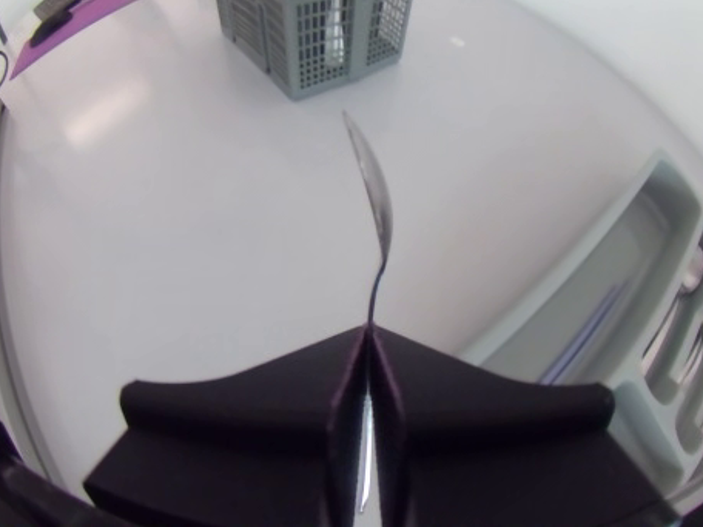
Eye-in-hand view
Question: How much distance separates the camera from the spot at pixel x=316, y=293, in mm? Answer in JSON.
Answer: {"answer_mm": 239}

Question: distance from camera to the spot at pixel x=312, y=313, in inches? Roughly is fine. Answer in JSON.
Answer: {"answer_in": 9}

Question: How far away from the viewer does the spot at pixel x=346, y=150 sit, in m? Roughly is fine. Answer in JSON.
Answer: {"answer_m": 0.29}

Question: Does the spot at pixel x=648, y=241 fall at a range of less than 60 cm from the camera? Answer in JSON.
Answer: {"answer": true}

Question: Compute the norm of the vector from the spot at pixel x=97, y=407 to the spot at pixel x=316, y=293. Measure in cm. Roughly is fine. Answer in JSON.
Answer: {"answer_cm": 19}

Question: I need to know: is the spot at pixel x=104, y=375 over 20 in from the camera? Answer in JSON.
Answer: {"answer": false}

